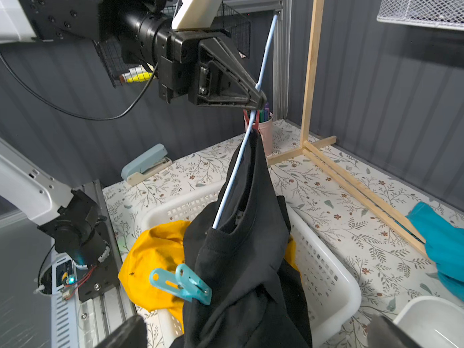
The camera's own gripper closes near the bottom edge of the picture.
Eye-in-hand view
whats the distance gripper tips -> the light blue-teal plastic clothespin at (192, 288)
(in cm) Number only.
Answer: 12.1
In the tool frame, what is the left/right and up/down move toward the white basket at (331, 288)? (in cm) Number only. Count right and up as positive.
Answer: (11.4, -19.6)
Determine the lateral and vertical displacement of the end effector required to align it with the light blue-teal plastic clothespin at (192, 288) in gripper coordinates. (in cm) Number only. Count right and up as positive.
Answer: (-6.0, -6.5)
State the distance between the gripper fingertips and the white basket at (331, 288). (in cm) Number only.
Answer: 30.7
